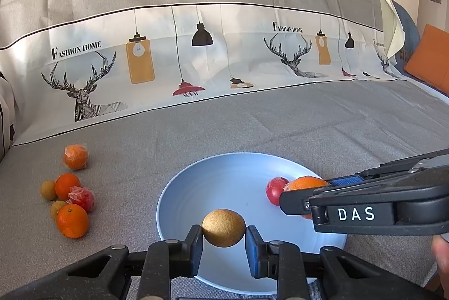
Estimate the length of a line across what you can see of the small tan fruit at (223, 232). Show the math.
Actual span ≈ 2.3 cm
Opposite edges: (223, 209), (223, 247)
Apparent span = 247 - 209 = 38 px
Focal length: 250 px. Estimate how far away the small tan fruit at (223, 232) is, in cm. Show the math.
Depth = focal length × actual span / apparent span = 250 × 2.3 / 38 = 15.1 cm
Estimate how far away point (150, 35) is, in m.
0.509
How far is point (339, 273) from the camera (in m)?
0.073
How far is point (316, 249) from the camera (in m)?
0.225
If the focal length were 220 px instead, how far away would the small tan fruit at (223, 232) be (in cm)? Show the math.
Depth = focal length × actual span / apparent span = 220 × 2.3 / 38 = 13.3 cm
